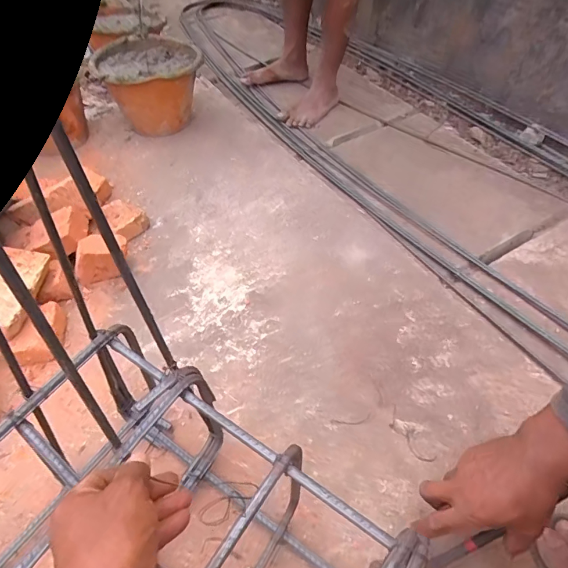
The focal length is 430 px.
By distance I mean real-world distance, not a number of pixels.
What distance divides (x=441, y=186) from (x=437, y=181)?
0.85 inches

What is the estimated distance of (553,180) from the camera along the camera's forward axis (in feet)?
4.004

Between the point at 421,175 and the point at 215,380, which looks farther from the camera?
the point at 421,175

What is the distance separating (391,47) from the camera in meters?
1.567

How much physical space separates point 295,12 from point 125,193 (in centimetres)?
85.1

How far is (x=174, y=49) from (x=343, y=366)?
0.848 m

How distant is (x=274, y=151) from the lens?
104.4 centimetres

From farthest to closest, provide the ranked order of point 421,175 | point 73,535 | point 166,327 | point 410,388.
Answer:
point 421,175
point 166,327
point 410,388
point 73,535

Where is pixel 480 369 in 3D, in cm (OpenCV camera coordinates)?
(29.8, 12.9, 64.9)

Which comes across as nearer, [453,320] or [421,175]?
[453,320]

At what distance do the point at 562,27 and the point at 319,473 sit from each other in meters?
1.203

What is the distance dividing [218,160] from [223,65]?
0.775 meters

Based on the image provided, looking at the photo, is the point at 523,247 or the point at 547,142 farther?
the point at 547,142

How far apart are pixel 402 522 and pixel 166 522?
31.7 centimetres

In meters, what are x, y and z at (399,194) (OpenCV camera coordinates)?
(0.347, -0.267, 1.280)

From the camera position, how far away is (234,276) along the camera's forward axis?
77.9 cm

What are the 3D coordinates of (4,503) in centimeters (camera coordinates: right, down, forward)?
(-34.7, 27.3, 53.2)

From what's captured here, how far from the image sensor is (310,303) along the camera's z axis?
74.5 centimetres

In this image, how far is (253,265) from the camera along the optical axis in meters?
0.800

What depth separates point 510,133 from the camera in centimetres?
135.8

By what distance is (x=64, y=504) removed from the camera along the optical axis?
0.909 ft

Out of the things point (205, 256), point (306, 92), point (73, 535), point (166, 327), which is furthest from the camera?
point (306, 92)

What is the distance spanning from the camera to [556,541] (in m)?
0.472
